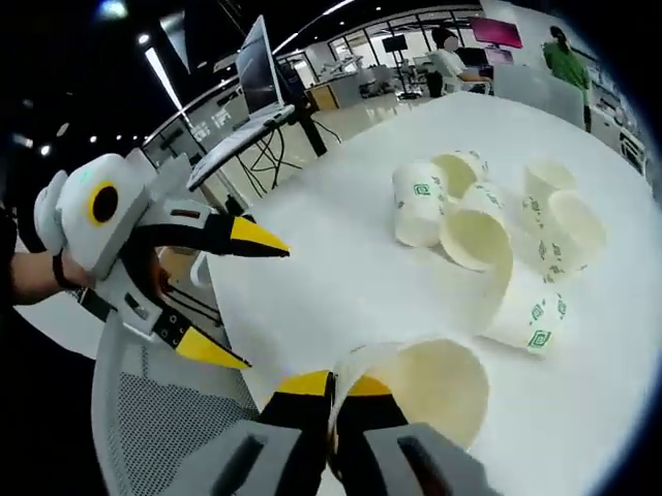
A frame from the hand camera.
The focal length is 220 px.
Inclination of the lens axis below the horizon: 43 degrees
